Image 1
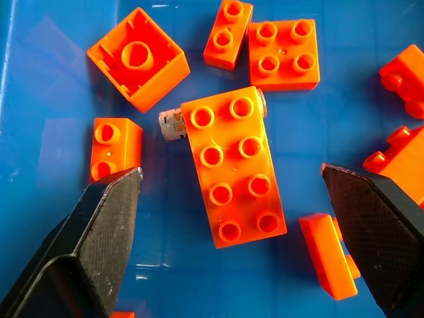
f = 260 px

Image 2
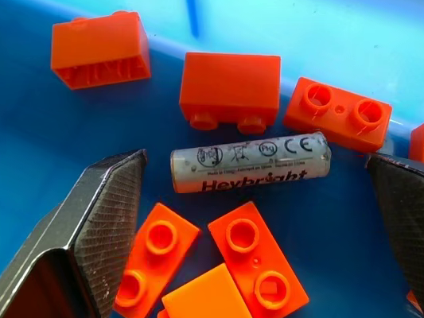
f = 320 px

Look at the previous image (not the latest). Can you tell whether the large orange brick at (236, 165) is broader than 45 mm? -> No.
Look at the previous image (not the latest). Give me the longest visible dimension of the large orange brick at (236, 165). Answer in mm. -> 59 mm.
